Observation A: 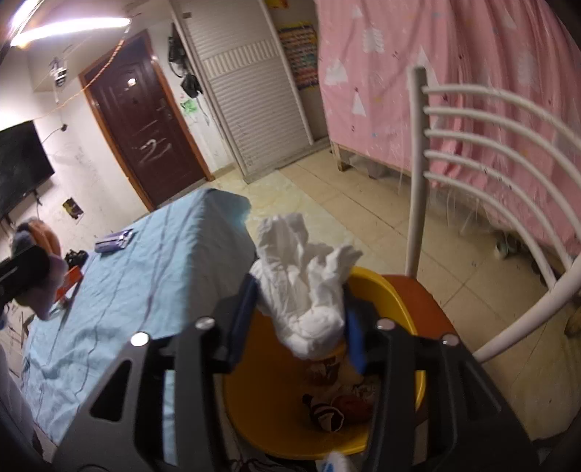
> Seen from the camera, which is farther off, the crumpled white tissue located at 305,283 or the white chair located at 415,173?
the white chair
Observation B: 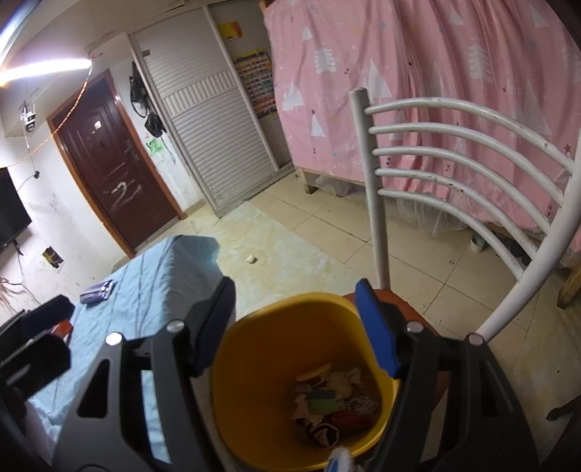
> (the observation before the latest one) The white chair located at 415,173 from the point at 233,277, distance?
~329 millimeters
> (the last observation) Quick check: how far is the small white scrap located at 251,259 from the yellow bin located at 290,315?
~1177 millimeters
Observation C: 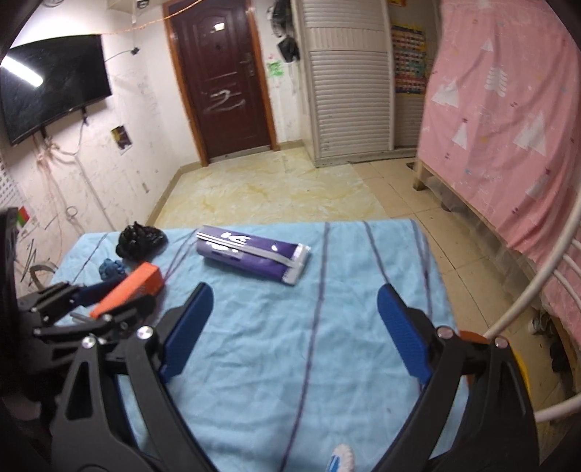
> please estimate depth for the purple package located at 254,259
~199 millimeters
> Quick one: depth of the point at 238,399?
~123 millimeters
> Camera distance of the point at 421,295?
~160 millimeters
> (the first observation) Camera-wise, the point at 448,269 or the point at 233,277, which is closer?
the point at 233,277
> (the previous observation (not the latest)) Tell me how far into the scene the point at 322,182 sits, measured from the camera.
~1700 millimeters
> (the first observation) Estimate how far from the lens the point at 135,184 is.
~2096 millimeters
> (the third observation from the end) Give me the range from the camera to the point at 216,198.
~327 millimeters
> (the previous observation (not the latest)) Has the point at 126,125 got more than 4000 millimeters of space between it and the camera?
no
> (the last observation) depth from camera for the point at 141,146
~1575 millimeters
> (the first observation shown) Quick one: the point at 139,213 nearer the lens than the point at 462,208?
no
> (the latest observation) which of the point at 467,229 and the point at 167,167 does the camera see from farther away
the point at 167,167
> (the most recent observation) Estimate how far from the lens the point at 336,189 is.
~1656 millimeters
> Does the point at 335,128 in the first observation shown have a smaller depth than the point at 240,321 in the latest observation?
no
